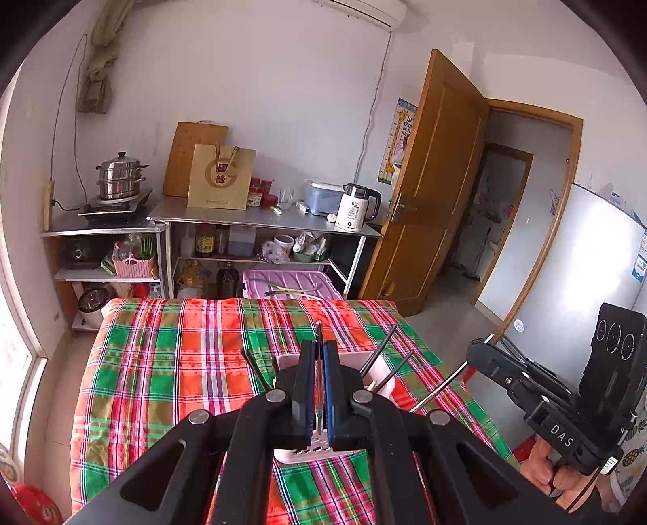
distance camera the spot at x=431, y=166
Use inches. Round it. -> Approximately 50 inches.
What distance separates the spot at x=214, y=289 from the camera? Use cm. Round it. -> Its depth is about 154 centimetres.
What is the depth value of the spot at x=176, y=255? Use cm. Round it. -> Approximately 122 centimetres.
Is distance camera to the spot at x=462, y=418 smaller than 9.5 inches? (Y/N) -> N
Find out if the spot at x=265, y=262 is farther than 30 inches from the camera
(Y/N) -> Y
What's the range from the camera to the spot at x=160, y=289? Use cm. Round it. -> The spot at x=160, y=289 sits about 110 centimetres away.
